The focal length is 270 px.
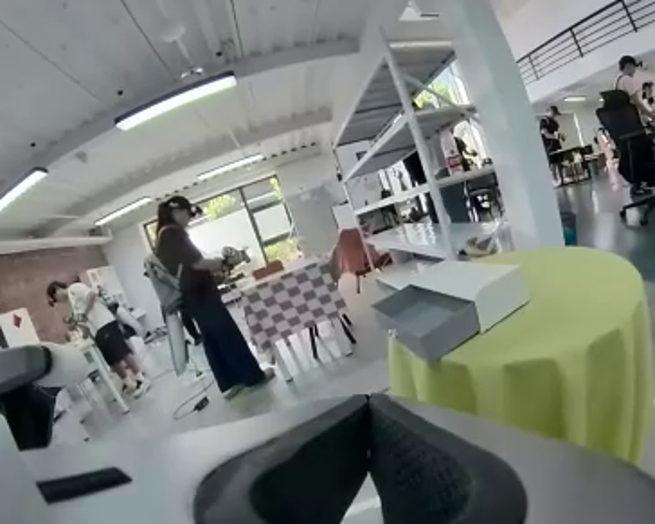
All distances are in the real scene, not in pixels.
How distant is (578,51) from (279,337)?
8050 millimetres

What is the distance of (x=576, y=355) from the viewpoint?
0.28 meters

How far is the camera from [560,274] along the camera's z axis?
0.49 metres

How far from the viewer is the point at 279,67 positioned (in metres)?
2.48

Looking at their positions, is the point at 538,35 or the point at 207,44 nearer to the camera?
the point at 207,44

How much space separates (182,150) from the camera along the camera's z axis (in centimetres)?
396.5

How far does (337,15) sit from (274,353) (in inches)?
119.80

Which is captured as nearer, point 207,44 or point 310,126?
point 207,44

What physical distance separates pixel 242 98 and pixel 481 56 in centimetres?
298.1

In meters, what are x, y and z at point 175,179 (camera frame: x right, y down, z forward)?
(-2.762, -1.457, 4.597)

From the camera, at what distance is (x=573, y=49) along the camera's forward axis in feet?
12.04

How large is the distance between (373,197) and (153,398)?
5691 mm

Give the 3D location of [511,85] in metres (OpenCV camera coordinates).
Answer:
(0.999, -1.004, 1.147)

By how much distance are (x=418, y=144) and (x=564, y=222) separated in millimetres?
1120

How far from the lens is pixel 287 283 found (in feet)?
6.23

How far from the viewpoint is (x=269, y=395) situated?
1919 millimetres

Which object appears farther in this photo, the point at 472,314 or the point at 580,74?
the point at 580,74

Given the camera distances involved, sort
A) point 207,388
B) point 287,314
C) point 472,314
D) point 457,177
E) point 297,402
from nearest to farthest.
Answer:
point 472,314
point 457,177
point 297,402
point 287,314
point 207,388

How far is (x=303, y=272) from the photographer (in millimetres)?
1910

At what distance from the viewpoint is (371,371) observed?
1727 mm

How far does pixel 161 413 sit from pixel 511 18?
9858 mm

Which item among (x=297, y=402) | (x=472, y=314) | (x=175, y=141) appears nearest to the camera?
(x=472, y=314)

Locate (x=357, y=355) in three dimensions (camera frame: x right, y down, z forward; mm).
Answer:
(213, 710, 1996)
